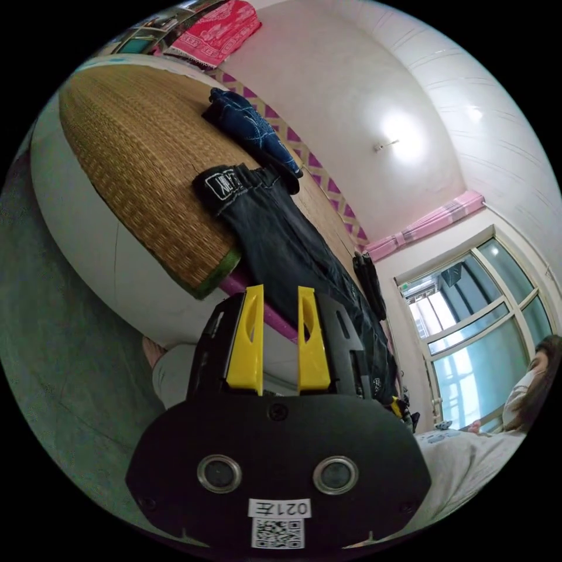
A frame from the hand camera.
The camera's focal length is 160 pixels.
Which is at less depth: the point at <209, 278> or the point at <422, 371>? point at <209, 278>
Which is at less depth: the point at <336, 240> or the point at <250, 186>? point at <250, 186>
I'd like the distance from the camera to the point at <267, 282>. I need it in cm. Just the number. 18.2
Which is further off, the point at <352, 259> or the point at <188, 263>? point at <352, 259>
